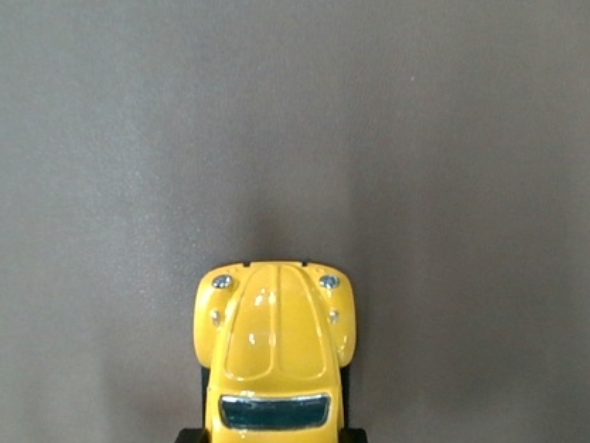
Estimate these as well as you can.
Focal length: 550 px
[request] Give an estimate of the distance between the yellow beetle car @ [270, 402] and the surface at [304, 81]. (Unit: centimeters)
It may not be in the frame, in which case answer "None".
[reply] approx. 9.6 cm
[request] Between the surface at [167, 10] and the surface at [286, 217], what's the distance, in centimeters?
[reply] approx. 7.2 cm
